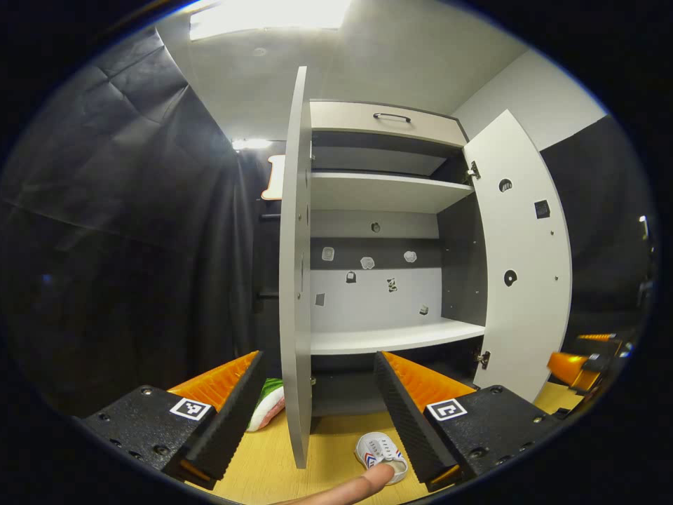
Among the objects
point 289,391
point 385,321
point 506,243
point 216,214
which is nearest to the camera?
point 289,391

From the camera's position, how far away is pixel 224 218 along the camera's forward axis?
95.2cm

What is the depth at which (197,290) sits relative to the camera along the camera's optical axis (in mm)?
748

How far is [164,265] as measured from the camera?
51.5 centimetres

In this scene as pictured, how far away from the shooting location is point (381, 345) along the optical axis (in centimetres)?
44.2

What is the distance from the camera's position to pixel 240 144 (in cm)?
104.0

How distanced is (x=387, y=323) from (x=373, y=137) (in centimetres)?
65.9

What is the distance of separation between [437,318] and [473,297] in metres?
0.20

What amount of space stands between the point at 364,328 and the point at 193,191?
31.90 inches

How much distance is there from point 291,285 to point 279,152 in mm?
1098

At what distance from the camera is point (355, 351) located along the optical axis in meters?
0.43

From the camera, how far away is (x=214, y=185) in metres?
0.84

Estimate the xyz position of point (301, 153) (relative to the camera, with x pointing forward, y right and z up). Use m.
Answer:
(0.244, -0.041, 0.135)

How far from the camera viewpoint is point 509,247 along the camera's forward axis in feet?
1.29

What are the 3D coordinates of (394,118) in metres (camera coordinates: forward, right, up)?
(0.540, 0.181, 0.452)

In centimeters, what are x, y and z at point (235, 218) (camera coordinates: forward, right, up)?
(100.1, -49.1, 19.0)

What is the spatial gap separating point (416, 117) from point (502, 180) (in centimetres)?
35.4

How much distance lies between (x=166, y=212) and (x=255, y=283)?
576 mm

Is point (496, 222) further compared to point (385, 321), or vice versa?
point (385, 321)

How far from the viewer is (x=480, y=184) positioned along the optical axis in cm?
48.3

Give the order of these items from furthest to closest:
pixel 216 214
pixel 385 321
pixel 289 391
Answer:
pixel 216 214 → pixel 385 321 → pixel 289 391

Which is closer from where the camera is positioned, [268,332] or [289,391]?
[289,391]

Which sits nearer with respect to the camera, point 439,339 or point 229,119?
point 439,339
